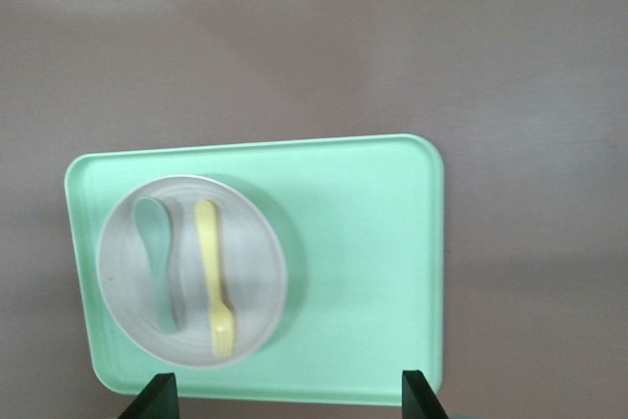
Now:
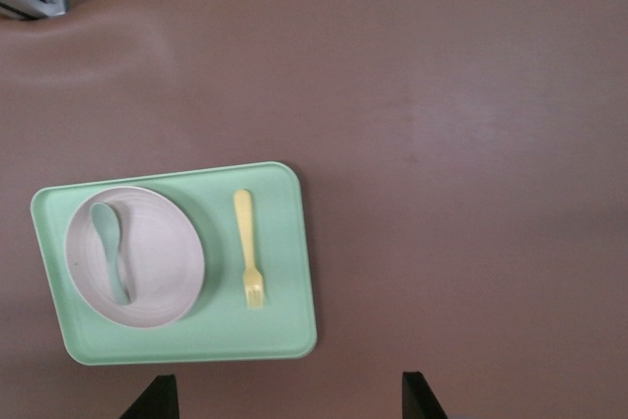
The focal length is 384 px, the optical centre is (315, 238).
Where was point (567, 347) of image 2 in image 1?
out of view
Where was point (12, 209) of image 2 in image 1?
[36, 186]
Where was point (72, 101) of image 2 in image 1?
[130, 44]
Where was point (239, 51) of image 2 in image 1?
out of view
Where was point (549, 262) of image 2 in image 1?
out of view
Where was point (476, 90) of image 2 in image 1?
out of view
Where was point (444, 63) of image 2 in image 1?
out of view
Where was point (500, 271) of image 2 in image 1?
out of view
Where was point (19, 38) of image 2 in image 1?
out of view
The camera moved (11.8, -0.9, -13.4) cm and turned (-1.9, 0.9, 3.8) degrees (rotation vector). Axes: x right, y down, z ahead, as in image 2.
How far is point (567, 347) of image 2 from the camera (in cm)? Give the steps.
Match in image 1: out of view, so can't triangulate
Depth by eye ~ 48.7 cm
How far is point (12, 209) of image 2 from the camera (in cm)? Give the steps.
Match in image 1: (36, 186)
Lens distortion: small
Corrected for the turn = (36, 186) rotated by (1.9, -0.9, -3.8) degrees = (22, 191)
Disparity in y = 191 - 209 = -18 px
Pixels from centre = 191 - 238 = -47 px
Depth = (focal length * move down - pixels from centre * move ahead) / disparity = (384 * (-0.9) - (-47) * (-13.4)) / (-18) = (-345.6 - 629.8) / (-18) = -975.4 / (-18) = 54.2 cm
